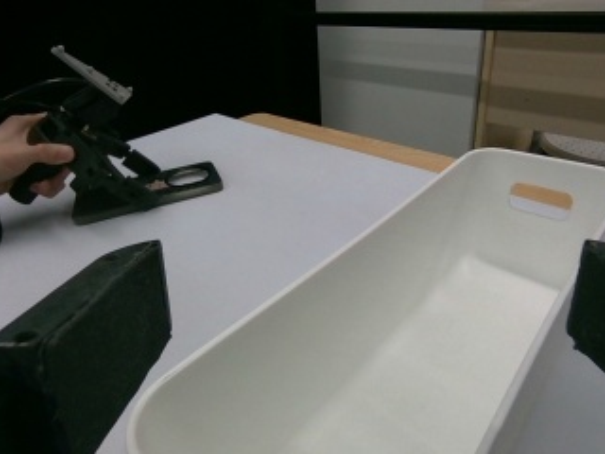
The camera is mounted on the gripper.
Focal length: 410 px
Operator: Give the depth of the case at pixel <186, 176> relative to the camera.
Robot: 21.0 inches
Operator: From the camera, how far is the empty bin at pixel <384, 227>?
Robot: 8.6 inches
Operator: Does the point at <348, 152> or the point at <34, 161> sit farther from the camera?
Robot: the point at <348, 152>
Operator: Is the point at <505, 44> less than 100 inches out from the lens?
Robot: yes
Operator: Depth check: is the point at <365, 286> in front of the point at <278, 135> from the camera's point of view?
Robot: yes
